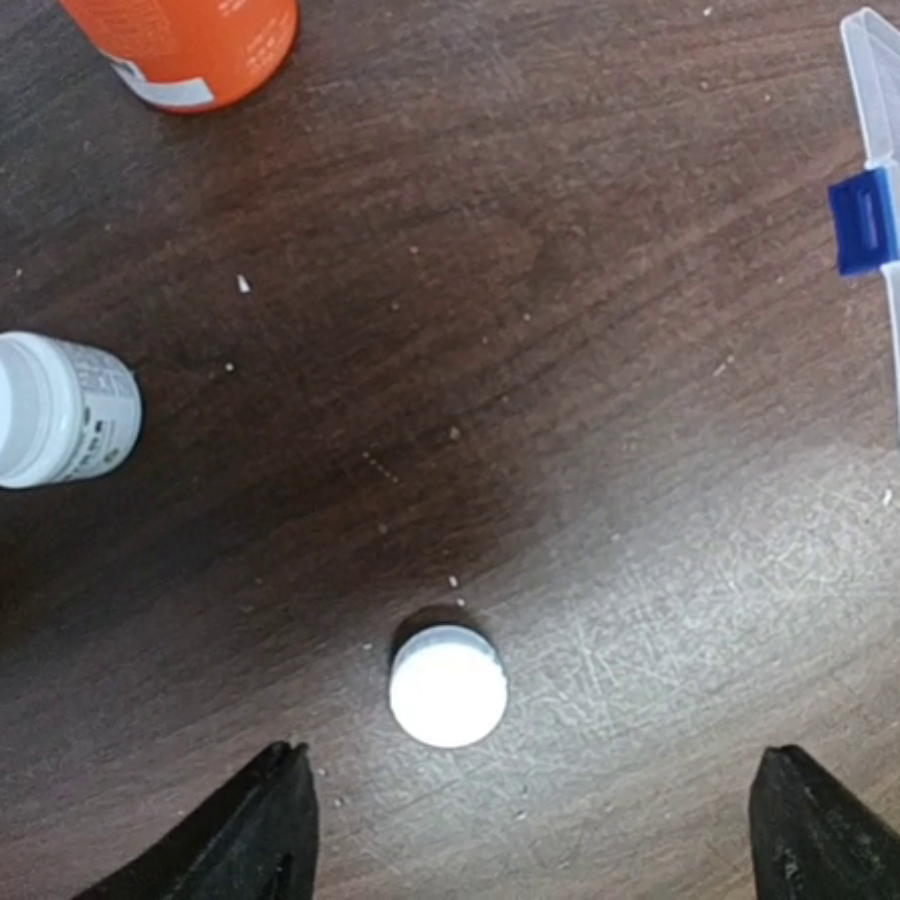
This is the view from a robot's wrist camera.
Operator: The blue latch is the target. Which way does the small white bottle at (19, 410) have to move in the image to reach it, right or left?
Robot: Right.
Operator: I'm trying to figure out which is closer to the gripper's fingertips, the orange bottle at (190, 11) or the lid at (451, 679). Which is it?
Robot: The lid.
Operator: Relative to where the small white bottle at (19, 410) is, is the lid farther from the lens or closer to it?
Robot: Farther.
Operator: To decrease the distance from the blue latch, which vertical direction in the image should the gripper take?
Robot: Up.
